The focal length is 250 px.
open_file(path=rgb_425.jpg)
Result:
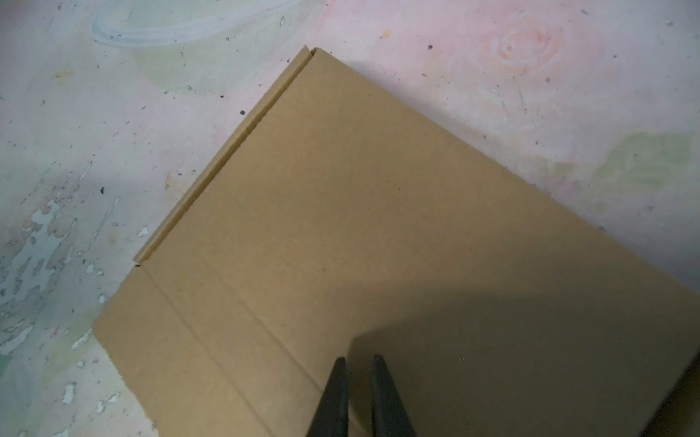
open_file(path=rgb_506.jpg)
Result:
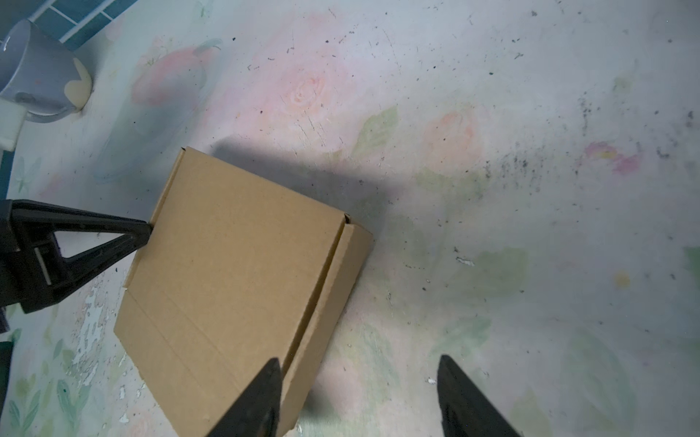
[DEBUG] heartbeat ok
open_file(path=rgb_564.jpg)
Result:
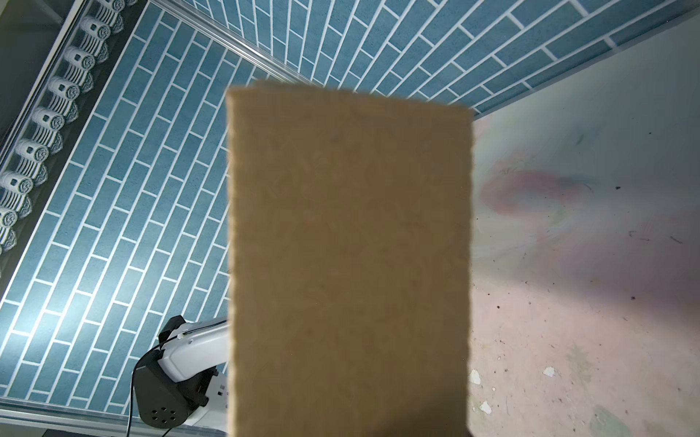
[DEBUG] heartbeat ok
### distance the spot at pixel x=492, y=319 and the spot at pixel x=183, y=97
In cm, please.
89.0 centimetres

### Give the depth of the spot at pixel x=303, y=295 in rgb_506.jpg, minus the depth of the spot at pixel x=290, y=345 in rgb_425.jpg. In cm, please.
5.1 centimetres

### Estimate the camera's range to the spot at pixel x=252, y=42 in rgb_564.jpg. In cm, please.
70.2 centimetres

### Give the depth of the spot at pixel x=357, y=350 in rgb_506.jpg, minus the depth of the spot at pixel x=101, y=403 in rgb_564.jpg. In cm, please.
-46.8 centimetres

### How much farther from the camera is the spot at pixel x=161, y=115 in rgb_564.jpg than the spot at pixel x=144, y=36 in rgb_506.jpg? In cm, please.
28.4 centimetres

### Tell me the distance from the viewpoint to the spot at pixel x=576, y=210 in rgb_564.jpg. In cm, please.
31.3 centimetres

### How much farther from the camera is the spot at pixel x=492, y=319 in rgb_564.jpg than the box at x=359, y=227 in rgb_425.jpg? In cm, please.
24.9 centimetres

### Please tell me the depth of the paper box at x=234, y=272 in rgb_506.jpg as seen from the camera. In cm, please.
18.2 centimetres

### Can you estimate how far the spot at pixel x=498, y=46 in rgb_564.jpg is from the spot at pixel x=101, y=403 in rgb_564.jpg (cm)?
120.6 centimetres

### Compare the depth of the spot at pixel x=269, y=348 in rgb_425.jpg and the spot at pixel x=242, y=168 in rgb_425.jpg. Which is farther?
The spot at pixel x=242, y=168 in rgb_425.jpg

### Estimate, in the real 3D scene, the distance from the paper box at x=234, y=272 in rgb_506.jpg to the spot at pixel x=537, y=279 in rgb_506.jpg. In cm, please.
20.6 centimetres

